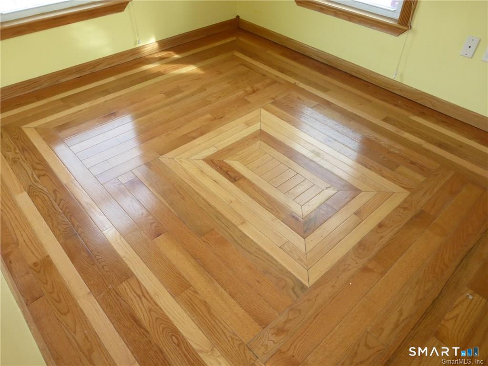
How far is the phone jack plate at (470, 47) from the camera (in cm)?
201.1
